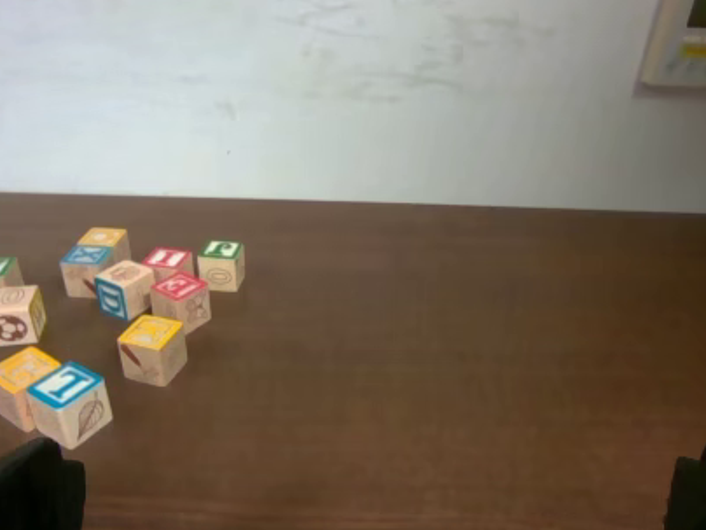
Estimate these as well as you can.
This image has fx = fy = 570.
> I want to know how far the spot at pixel column 196, row 56 is from the camera.
21.5 inches from the camera.
> How far from the camera would you say the spot at pixel column 273, row 37 is?
It's roughly 21.4 inches from the lens.
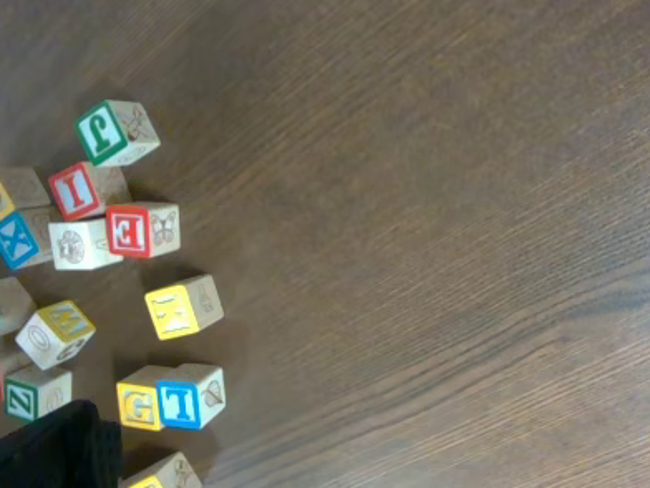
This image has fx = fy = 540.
> I want to know how far the spot at pixel column 619, row 276 is from the camera.
10.7 inches from the camera.
> How far from the camera would you say the spot at pixel column 0, row 445 is?
It's roughly 2.9 inches from the lens.
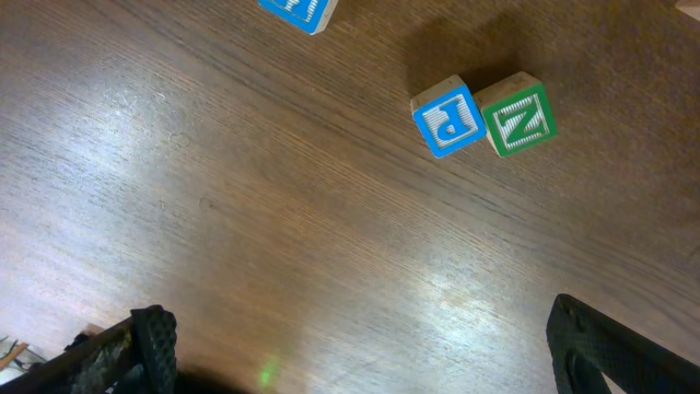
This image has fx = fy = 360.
> I want to know how far the spot at pixel column 657, row 290 is from the camera.
9.9 inches from the camera.
> How far from the camera would you say the spot at pixel column 208, row 174 is?
It's roughly 9.9 inches from the lens.
